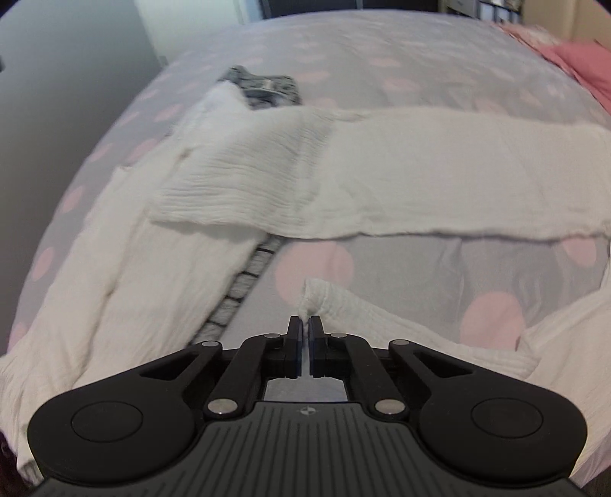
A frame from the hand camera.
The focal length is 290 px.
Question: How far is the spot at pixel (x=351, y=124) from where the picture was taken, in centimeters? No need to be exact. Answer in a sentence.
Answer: The distance from the camera to the spot at pixel (x=351, y=124) is 39 centimeters.

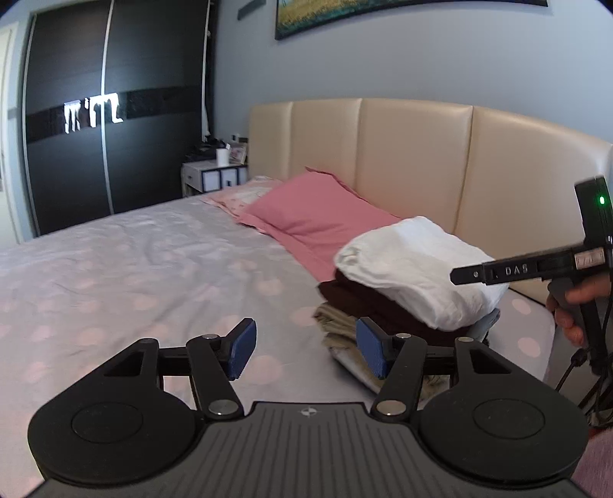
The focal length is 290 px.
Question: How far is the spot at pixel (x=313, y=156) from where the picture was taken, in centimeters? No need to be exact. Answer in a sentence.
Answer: The distance from the camera to the spot at pixel (x=313, y=156) is 128 centimeters.

